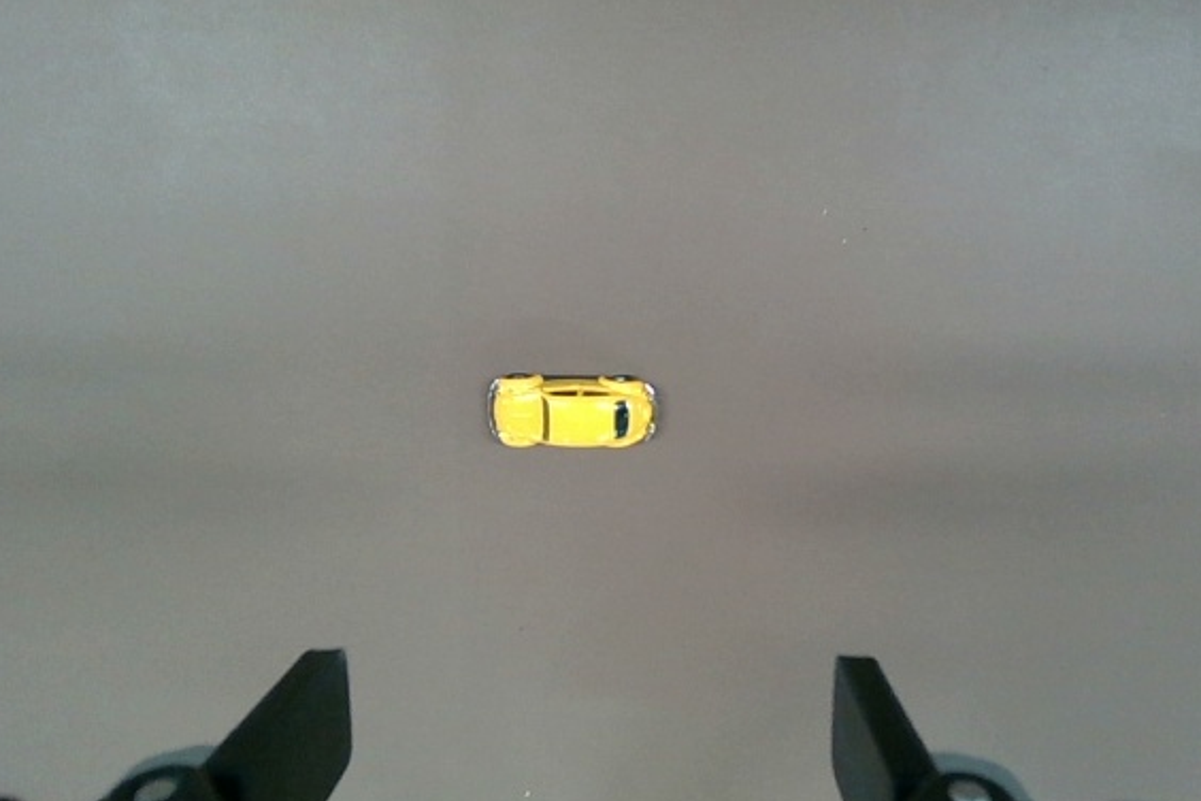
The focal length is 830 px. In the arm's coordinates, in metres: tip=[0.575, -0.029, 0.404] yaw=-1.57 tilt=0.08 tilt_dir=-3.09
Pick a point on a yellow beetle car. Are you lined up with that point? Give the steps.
Yellow beetle car: at (531, 407)
Where the gripper would land: (628, 347)
Error right in the image ~ -0.064 m
Error up in the image ~ -0.035 m
Image right, in the arm's axes = (cos(yaw), sin(yaw)) = (cos(-1.57), sin(-1.57)) = (0.001, -1.000)
Image up, in the arm's axes = (-sin(yaw), cos(yaw)) = (1.000, 0.001)
Move = error right * image right + error up * image up = -0.064 * (0.001, -1.000) + (-0.035) * (1.000, 0.001) = (-0.035, 0.064) m
New position = tip + move = (0.575, -0.029) + (-0.035, 0.064) = (0.540, 0.035) m
Distance to move = sqrt((-0.035)**2 + 0.064**2) = 0.073 m
Lined up (within 0.02 m)? 0.073 >= 0.02, so no
